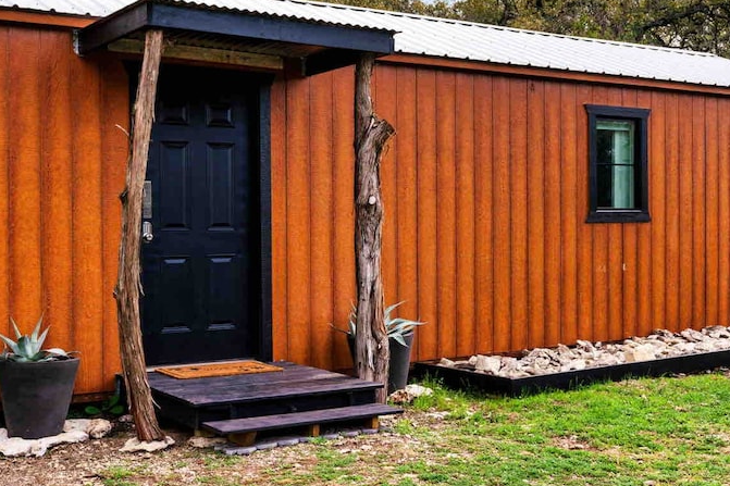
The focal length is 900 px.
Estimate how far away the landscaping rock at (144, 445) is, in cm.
488.3
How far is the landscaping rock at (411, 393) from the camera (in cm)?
623.0
